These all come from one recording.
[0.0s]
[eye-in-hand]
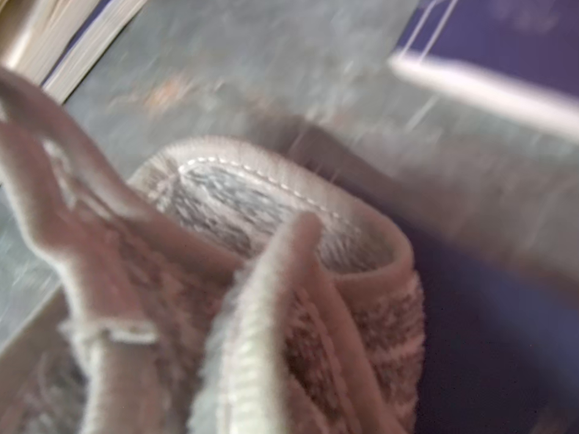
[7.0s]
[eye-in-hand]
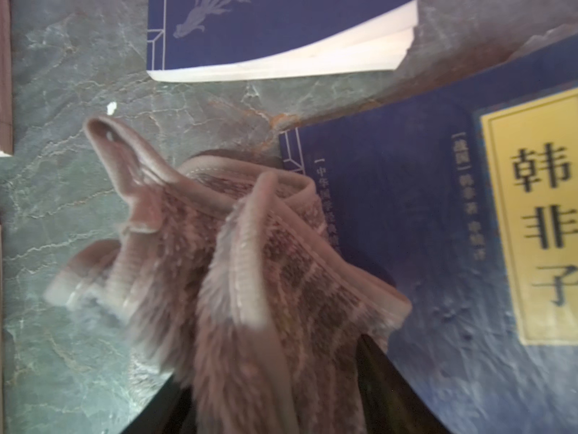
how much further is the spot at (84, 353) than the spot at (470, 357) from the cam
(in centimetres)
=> approx. 2.2 cm
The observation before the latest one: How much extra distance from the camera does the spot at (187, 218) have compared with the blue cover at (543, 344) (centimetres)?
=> approx. 3.1 cm
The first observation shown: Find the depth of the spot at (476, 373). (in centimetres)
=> approx. 9.0 cm
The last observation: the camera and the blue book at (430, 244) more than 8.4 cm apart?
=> yes
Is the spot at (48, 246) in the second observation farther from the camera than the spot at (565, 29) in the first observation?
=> yes
